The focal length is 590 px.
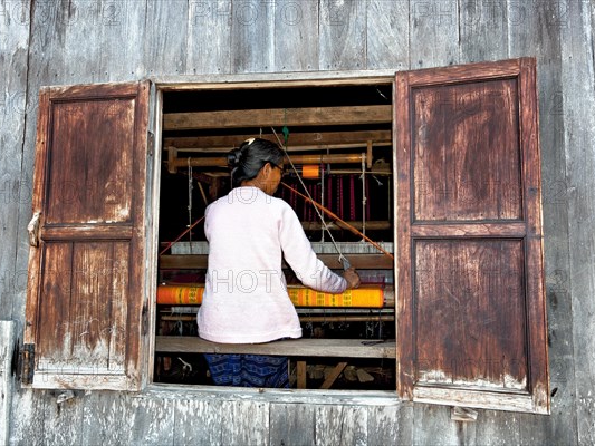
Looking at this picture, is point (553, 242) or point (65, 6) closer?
point (553, 242)

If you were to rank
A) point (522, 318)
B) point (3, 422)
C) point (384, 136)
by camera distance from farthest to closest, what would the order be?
point (384, 136), point (3, 422), point (522, 318)

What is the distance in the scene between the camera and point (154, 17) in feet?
10.7

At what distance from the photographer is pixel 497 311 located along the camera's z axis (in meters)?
2.68

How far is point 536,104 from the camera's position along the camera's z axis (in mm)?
2680

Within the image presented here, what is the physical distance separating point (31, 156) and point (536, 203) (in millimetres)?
2711

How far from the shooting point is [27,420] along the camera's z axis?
10.5 ft

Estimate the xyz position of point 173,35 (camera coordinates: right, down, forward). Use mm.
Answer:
(-682, -1035, 3236)

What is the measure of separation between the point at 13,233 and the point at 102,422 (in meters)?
1.18

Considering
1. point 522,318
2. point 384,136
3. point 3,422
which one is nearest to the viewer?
point 522,318

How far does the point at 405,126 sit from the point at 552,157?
73 centimetres

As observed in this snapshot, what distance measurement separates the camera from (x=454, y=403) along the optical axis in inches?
106

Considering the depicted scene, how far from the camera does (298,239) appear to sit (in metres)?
3.23

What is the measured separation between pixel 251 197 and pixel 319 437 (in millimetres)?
1300

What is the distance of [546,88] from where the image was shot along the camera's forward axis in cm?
289

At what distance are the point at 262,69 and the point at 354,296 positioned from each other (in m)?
1.55

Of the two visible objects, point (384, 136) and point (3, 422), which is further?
point (384, 136)

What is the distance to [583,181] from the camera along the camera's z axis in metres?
2.83

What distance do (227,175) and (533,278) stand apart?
10.8 ft

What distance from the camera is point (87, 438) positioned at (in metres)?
3.12

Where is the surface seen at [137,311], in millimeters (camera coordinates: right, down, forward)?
(-805, 447, 2965)

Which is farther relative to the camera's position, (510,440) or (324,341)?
(324,341)

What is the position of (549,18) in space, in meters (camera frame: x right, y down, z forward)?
(1.26, -1.02, 2.92)
